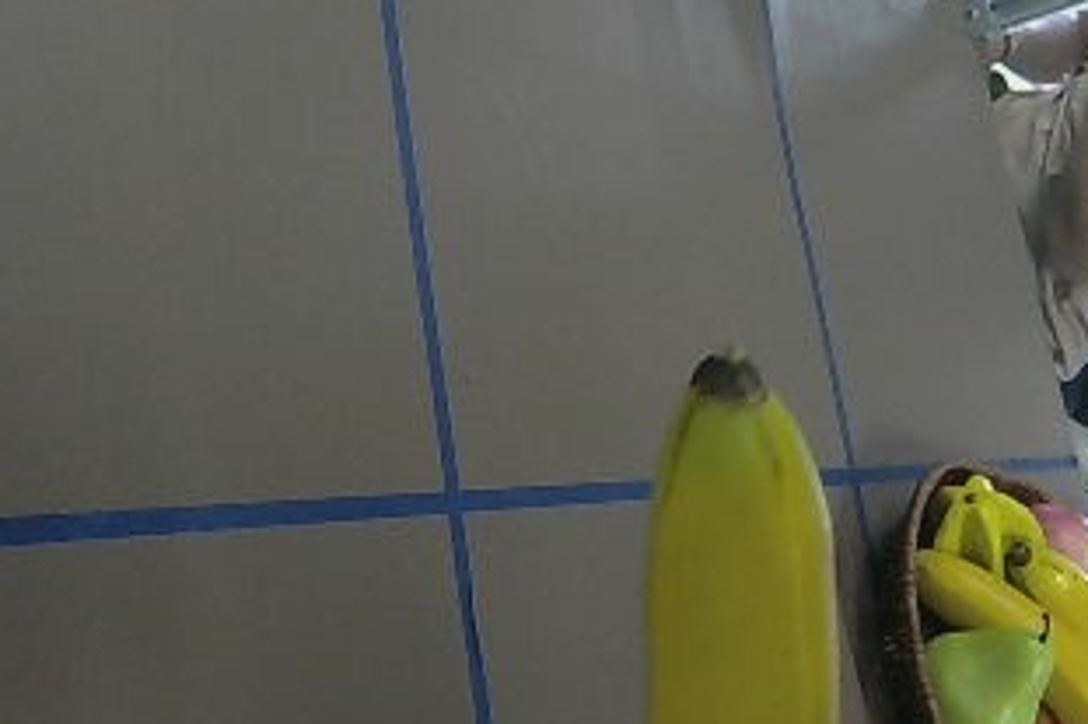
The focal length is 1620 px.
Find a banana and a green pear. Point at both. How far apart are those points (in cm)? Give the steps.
Banana: pixel (1044, 571), depth ≈ 101.7 cm
Green pear: pixel (988, 673), depth ≈ 95.8 cm
Offset across the image ≈ 7.2 cm
Depth offset = 101.7 - 95.8 = 5.9 cm
Total distance = √(offset across the image² + depth offset²) = √(7.2² + 5.9²) = 9.3 cm
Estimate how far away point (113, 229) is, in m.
0.64
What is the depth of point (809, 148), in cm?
112.3
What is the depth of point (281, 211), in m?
0.72
